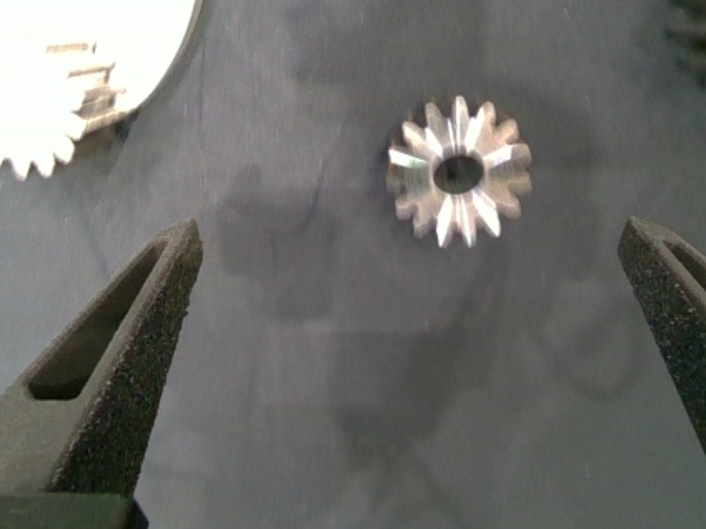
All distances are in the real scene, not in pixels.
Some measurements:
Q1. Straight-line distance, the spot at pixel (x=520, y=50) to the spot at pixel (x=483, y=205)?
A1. That's roughly 5.0 centimetres.

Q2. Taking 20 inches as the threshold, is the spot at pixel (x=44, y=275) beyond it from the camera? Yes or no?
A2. No.

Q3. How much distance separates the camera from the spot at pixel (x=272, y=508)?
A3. About 25.4 centimetres.

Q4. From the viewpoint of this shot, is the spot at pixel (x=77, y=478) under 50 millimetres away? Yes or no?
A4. No.

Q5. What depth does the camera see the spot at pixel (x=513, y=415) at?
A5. Roughly 22.2 centimetres from the viewpoint.

